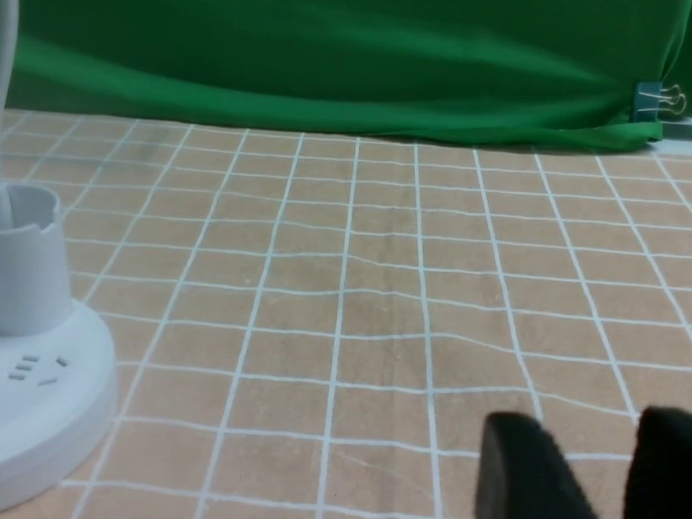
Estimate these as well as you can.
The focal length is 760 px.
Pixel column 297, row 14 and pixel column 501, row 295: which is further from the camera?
Pixel column 297, row 14

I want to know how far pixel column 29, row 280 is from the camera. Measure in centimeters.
Approx. 34.2 cm

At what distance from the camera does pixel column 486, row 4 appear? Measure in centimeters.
Approx. 61.7 cm

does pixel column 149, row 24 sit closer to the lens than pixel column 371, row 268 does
No

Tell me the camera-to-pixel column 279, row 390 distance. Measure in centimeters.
Approx. 38.1 cm

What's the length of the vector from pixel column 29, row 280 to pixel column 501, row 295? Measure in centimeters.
Approx. 26.8 cm

